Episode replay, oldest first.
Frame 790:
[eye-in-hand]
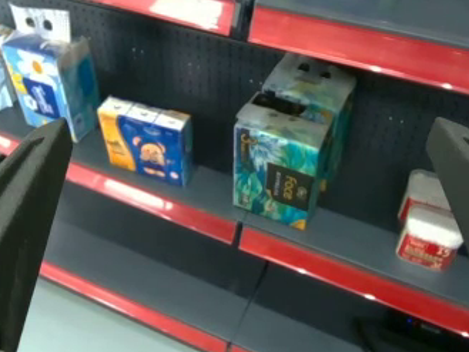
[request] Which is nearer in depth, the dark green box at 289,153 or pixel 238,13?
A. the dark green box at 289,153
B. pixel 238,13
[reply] B. pixel 238,13
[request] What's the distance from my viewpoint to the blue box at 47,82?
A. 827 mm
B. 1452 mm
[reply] A. 827 mm
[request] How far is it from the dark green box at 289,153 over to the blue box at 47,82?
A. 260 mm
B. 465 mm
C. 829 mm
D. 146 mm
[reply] B. 465 mm
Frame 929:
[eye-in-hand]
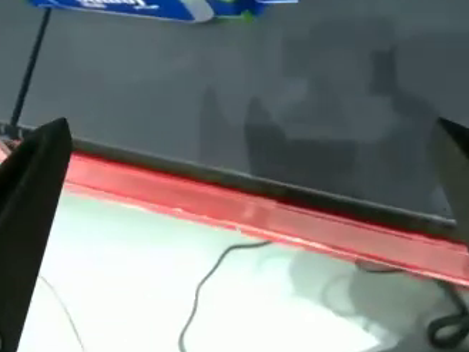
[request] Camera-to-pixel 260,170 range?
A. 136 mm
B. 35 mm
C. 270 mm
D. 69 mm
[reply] C. 270 mm
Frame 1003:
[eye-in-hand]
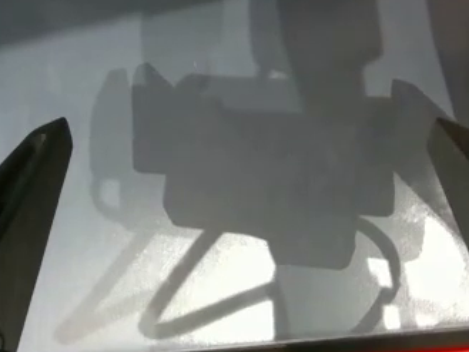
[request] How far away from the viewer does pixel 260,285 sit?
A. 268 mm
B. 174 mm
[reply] B. 174 mm
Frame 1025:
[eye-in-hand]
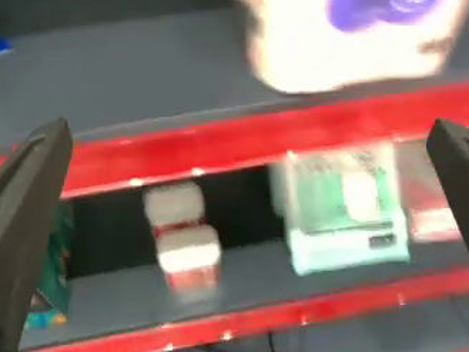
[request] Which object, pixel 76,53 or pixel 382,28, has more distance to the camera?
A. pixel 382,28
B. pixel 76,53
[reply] B. pixel 76,53
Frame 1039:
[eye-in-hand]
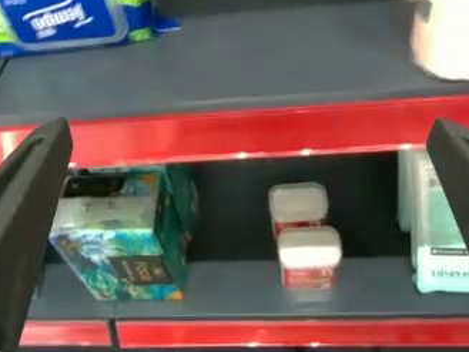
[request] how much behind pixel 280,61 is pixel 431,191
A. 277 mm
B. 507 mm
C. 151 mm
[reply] A. 277 mm
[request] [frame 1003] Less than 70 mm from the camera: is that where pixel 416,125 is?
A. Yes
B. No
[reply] B. No
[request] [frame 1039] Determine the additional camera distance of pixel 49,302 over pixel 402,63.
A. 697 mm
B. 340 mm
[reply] B. 340 mm
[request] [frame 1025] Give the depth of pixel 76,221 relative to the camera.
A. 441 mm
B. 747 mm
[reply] B. 747 mm
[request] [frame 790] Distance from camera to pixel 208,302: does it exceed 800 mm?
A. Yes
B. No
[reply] A. Yes
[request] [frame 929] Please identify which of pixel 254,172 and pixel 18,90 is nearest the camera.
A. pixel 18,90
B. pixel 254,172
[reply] B. pixel 254,172
